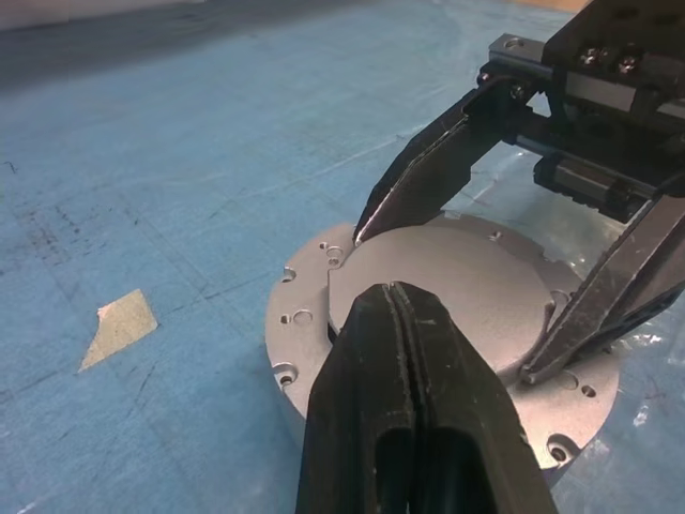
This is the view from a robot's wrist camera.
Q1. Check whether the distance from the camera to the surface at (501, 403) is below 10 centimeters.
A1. Yep

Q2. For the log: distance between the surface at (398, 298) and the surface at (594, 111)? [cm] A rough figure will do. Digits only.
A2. 10

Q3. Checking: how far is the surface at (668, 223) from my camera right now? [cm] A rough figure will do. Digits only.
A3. 10

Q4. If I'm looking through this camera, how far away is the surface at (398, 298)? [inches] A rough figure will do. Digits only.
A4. 4

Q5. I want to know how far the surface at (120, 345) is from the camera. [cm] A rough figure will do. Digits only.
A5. 16

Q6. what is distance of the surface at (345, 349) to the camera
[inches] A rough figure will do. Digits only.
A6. 3

